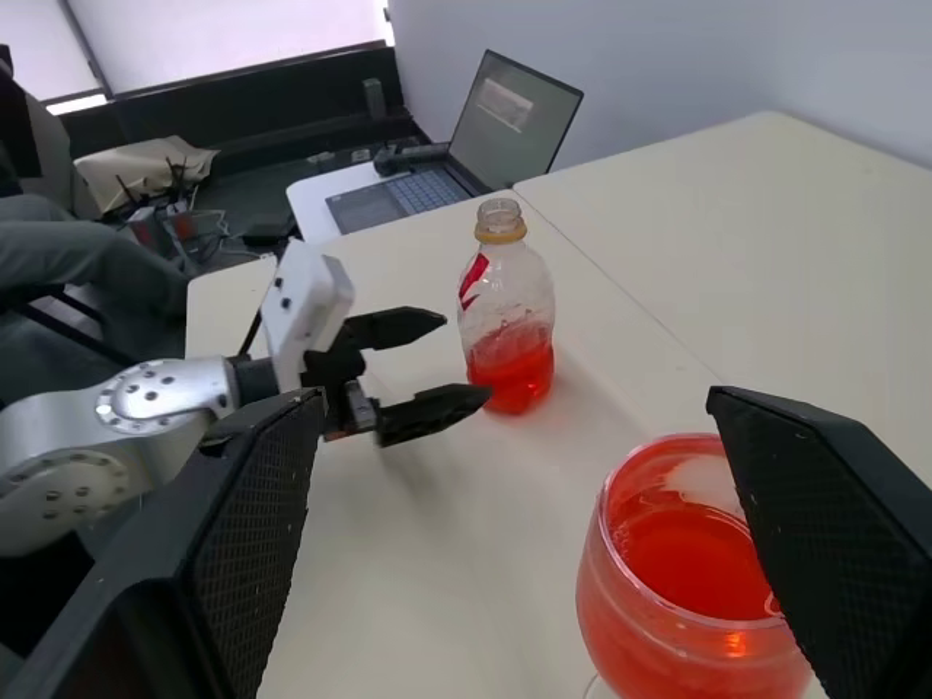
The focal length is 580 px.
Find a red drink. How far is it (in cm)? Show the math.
Position in the image: (510, 363)
Edge pixels: (468, 369), (552, 369)
Span in the image = 552 − 468 = 84 px
Physical span ≈ 6.0 cm
Depth = focal length × physical span ÷ span in the image = 580 × 6.0 ÷ 84 = 41.4 cm
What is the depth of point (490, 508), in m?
0.361
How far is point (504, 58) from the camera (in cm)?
95.9
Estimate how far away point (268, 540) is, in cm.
7.5
